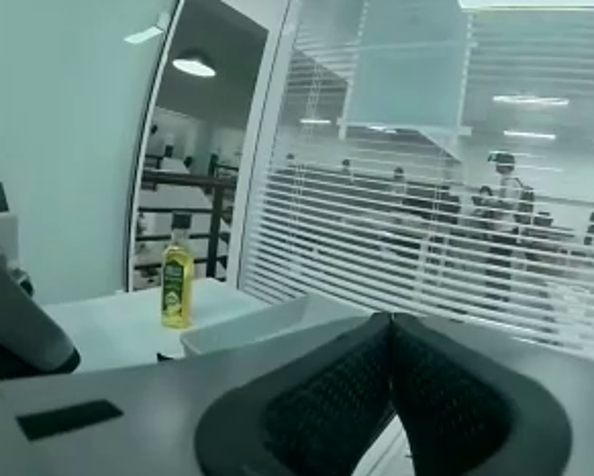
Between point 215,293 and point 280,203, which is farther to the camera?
point 280,203

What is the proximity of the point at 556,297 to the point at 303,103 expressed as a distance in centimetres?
75.1

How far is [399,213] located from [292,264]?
323 millimetres

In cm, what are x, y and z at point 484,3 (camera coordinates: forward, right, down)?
(44.6, 38.1, -49.5)

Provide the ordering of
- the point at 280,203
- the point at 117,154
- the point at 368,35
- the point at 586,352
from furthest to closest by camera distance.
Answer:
the point at 117,154 > the point at 280,203 > the point at 368,35 > the point at 586,352

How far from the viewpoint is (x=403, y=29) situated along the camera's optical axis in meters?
0.580

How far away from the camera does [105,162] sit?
1.407 m

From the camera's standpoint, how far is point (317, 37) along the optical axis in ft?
2.427

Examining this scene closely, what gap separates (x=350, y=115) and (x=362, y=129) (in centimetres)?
5.3

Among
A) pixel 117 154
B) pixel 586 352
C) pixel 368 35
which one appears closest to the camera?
pixel 586 352

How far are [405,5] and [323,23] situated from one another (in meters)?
0.247

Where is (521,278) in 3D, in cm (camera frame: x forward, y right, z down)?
(48.5, 40.6, 9.8)

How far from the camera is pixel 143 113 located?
1.440 meters

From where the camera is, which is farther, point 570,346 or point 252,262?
point 252,262

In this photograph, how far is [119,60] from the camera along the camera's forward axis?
1268 millimetres

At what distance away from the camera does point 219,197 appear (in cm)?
219.7

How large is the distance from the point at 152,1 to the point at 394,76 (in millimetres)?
1370

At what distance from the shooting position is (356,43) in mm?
665

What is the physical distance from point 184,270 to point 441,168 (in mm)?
521

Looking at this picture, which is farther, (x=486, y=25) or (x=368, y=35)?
(x=368, y=35)

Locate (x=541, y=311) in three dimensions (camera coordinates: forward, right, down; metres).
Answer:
(0.461, 0.432, 0.162)

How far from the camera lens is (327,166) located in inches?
29.59

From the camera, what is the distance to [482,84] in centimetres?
48.6
